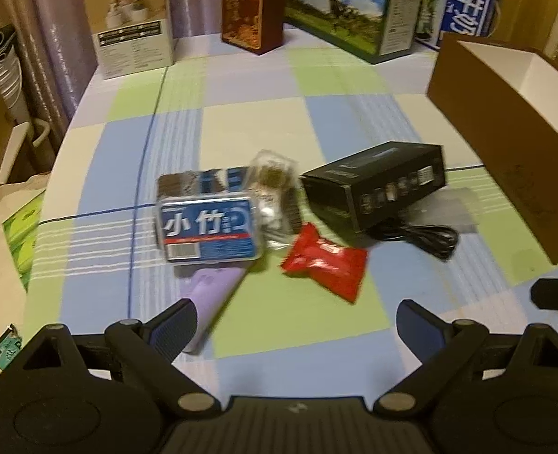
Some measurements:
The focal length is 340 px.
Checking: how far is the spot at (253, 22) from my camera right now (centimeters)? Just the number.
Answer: 50.8
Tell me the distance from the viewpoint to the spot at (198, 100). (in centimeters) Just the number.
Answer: 46.3
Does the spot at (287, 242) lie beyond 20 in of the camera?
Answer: no
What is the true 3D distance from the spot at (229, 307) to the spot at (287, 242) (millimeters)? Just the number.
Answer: 77
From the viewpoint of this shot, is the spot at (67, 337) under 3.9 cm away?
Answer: no
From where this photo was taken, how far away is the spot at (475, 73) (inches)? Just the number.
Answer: 14.4
